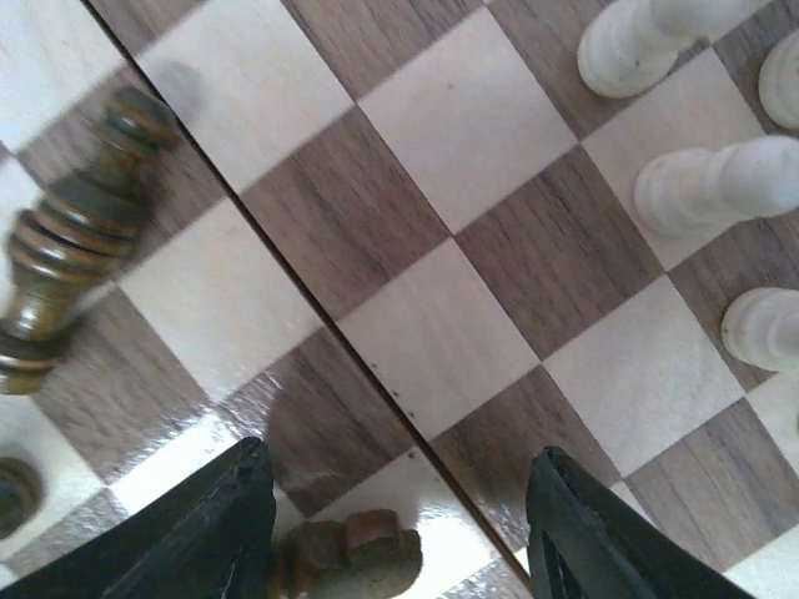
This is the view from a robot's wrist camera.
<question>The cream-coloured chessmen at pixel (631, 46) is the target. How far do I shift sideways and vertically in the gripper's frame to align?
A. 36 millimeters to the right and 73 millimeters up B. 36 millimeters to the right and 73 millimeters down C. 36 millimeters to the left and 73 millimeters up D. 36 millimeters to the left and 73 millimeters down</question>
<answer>A. 36 millimeters to the right and 73 millimeters up</answer>
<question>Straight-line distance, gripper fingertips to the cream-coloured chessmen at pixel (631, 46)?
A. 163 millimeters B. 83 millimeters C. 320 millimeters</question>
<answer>B. 83 millimeters</answer>
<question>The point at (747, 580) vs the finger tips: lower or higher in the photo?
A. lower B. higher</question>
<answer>A. lower</answer>
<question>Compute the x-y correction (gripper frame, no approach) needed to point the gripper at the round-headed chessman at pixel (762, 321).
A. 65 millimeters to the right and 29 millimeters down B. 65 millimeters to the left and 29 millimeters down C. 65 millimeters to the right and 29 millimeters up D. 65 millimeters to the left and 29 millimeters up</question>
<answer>C. 65 millimeters to the right and 29 millimeters up</answer>
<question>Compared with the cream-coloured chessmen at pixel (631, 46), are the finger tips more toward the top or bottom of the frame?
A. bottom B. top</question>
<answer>A. bottom</answer>
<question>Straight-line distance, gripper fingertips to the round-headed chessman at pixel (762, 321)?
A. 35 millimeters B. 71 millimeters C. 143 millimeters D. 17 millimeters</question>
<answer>B. 71 millimeters</answer>
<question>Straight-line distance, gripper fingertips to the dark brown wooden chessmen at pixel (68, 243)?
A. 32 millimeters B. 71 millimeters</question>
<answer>B. 71 millimeters</answer>
